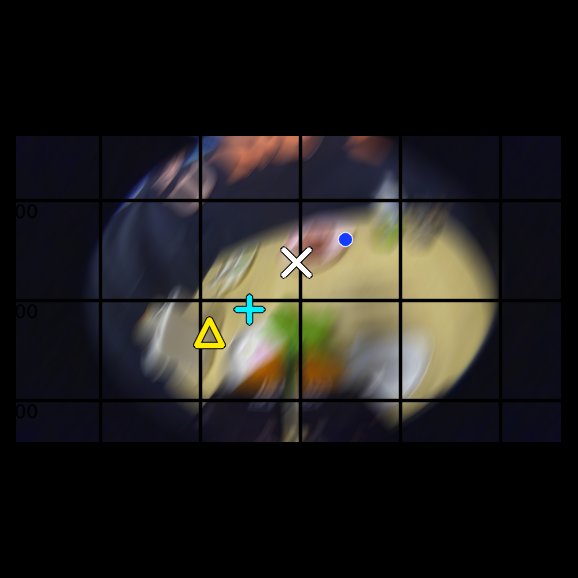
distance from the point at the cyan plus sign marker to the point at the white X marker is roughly 19.0 cm
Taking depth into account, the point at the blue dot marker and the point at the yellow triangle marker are 47.8 cm apart.
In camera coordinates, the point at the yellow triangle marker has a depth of 32.4 cm.
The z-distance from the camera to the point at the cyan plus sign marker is 36.1 cm.
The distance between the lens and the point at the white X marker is 36.3 cm.
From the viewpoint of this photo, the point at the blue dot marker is 33.9 cm away.
